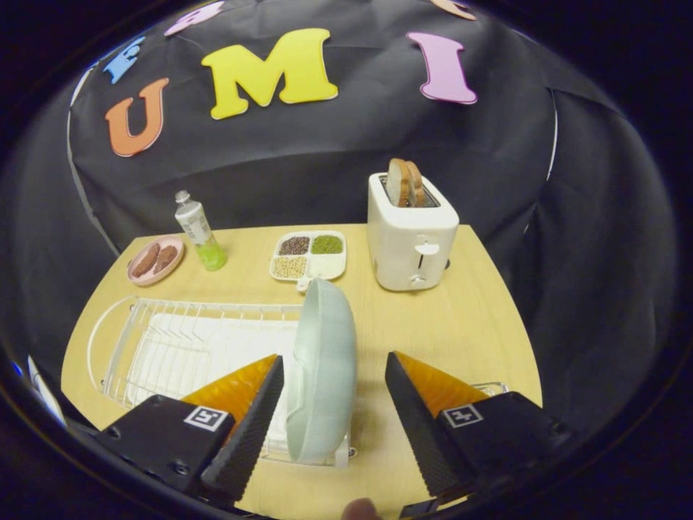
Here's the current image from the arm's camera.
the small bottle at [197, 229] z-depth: 409 mm.
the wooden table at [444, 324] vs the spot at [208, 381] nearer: The spot at [208, 381].
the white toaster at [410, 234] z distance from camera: 331 mm.
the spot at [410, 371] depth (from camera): 112 mm.
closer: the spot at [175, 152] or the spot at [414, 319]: The spot at [414, 319].
